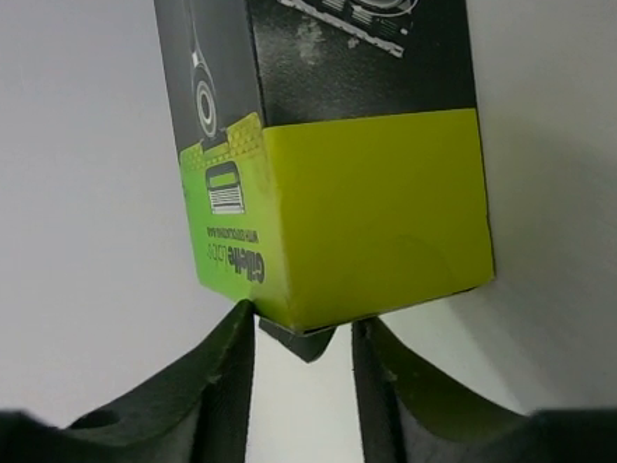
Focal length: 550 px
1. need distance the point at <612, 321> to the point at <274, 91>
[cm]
Just about 8.1 cm.
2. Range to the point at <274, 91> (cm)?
Roughly 11.2 cm.
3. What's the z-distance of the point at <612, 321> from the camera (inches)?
Its depth is about 4.2 in.
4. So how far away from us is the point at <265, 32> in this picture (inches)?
4.4 in.
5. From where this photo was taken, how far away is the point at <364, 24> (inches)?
Somewhere near 4.7 in.
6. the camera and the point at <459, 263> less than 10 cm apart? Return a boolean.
false
